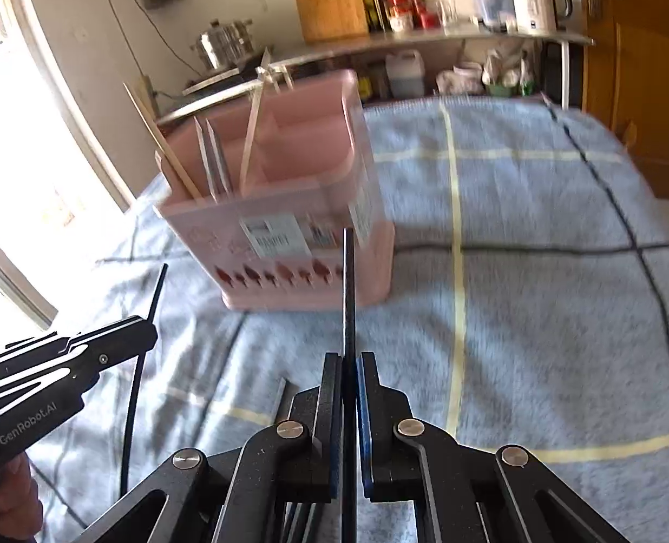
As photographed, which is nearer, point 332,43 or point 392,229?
point 392,229

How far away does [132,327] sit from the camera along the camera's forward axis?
0.524 ft

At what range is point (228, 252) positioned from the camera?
0.232 meters

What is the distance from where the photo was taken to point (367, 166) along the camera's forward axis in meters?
0.217

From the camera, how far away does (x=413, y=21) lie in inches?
41.85

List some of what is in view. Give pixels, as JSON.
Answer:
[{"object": "wooden door", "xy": [645, 52]}]

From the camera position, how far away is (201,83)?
3.778ft

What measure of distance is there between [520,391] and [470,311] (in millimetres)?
65

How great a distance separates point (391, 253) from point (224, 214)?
0.437 ft

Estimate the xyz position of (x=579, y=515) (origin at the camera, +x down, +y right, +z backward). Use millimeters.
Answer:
(49, 49, -39)

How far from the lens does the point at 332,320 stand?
24.0 centimetres

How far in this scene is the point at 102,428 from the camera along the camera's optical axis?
226 millimetres

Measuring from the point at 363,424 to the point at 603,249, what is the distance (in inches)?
9.78

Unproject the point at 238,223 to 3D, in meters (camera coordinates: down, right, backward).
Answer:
(-0.031, -0.061, -0.204)

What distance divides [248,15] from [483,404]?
5.951 feet

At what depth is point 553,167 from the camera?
0.937ft

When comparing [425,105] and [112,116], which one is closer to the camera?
[425,105]

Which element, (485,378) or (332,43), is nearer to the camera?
(485,378)
